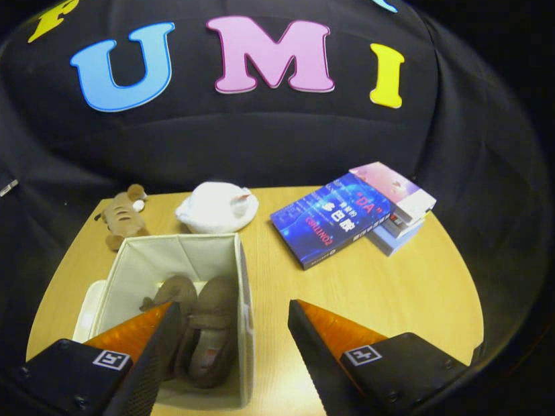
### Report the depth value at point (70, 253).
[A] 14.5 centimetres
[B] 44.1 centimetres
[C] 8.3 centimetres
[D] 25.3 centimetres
[B] 44.1 centimetres

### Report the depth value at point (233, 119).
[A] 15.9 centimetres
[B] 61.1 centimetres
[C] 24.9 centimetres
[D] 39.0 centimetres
[B] 61.1 centimetres

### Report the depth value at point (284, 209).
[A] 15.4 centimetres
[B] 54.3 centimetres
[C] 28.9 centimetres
[B] 54.3 centimetres

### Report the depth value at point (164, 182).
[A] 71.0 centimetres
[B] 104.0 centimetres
[A] 71.0 centimetres

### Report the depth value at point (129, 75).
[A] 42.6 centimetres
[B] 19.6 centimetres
[A] 42.6 centimetres

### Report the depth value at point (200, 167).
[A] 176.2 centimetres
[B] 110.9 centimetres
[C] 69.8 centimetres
[C] 69.8 centimetres

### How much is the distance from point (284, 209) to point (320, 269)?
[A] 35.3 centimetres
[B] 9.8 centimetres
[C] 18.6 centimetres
[C] 18.6 centimetres

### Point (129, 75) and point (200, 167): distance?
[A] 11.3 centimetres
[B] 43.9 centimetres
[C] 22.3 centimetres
[B] 43.9 centimetres

